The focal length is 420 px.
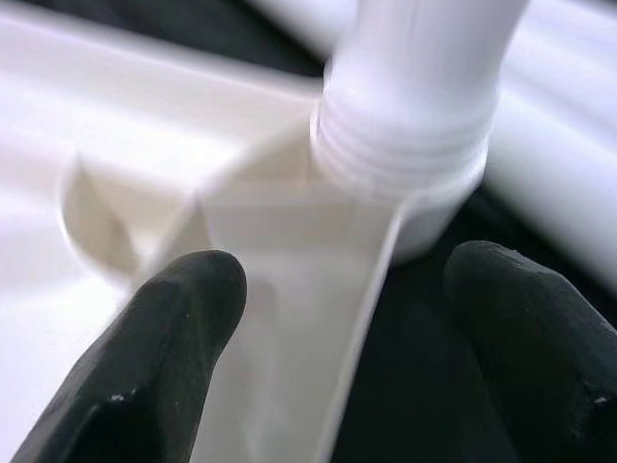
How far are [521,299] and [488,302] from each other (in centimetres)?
1.4

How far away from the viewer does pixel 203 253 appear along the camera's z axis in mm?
101

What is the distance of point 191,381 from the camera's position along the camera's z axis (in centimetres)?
7.0

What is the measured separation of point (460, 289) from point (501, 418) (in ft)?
0.094

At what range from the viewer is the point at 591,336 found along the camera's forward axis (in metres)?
0.061

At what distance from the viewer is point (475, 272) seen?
0.093 m

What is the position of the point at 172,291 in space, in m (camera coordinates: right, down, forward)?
(-0.023, 0.010, 0.071)

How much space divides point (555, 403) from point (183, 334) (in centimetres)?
5.8

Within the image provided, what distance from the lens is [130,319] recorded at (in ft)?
0.211

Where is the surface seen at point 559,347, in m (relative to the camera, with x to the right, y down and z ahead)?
(0.038, 0.017, 0.062)

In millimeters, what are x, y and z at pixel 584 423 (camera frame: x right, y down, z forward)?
(39, 27, 58)

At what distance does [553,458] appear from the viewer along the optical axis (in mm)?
64

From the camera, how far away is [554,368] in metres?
0.063

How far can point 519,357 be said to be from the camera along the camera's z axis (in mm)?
72

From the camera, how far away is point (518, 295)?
0.074 meters

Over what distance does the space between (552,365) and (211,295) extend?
61 mm
